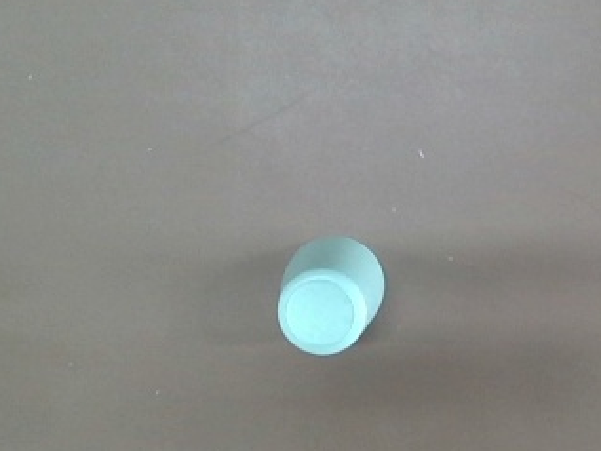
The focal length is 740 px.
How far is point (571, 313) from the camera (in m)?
0.549
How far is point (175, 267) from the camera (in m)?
0.544
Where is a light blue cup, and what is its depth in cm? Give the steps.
Position in the image: (331, 295)
Edge pixels: (286, 273), (372, 317)
Size in pixels = sqrt((372 - 286)**2 + (317 - 273)**2) = 97 px
Physical size ~ 6.2 cm
Depth = focal length * physical size / size in pixels = 740 * 6.2 / 97 = 47.3 cm
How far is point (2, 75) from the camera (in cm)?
52.6
